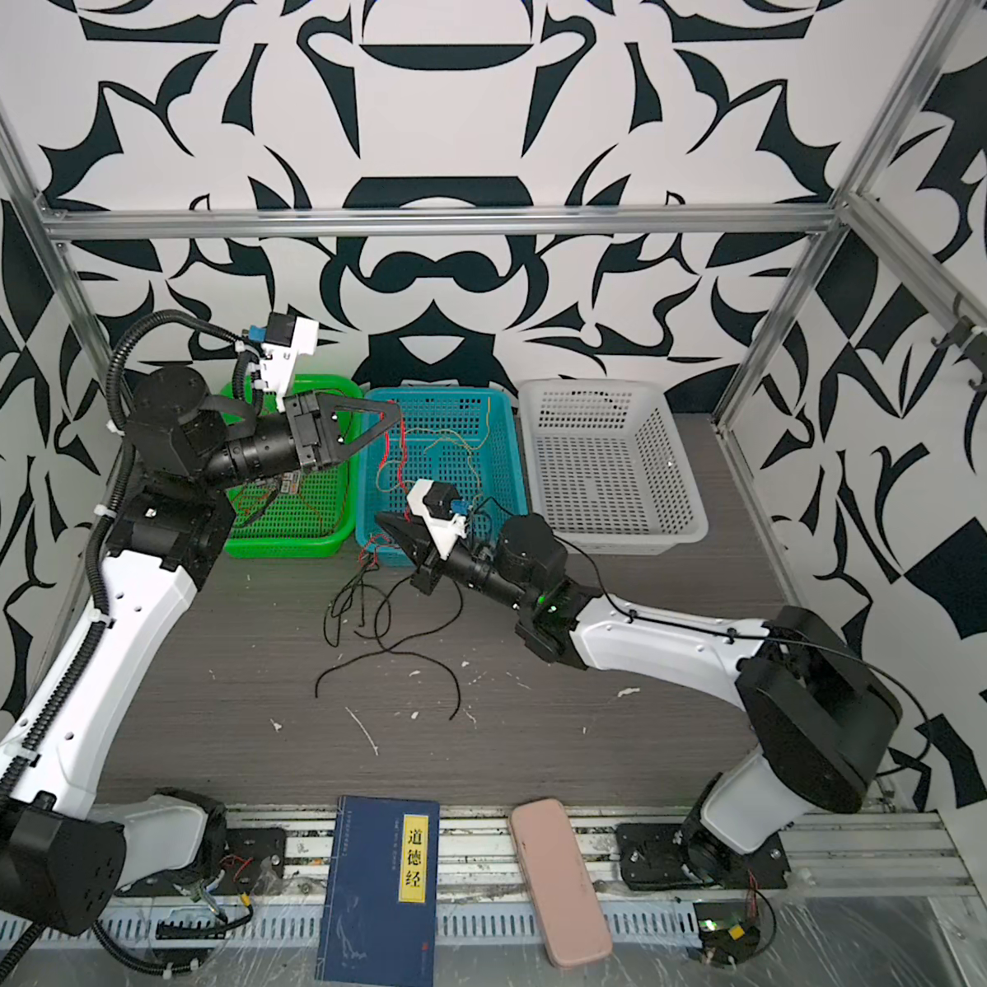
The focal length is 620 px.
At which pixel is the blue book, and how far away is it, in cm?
(379, 928), 69.8 cm
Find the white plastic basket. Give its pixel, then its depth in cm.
(610, 465), 116.3 cm
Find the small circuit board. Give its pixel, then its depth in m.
(728, 928), 0.717 m
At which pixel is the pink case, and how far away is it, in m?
(575, 930), 0.693 m
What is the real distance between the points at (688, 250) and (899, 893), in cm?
92.0
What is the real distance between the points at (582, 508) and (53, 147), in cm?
98.8
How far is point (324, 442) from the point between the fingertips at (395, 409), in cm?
7.8
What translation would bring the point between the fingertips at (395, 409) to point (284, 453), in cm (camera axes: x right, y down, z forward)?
-9.7, 4.3, -3.8
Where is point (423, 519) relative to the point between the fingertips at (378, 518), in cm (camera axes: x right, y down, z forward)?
5.2, -0.5, -10.0
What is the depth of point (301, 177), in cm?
92.8
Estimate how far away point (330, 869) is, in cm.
74.2
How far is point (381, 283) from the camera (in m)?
1.049
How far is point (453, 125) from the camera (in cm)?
87.3
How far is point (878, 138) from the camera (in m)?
0.858
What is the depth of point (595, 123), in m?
0.871
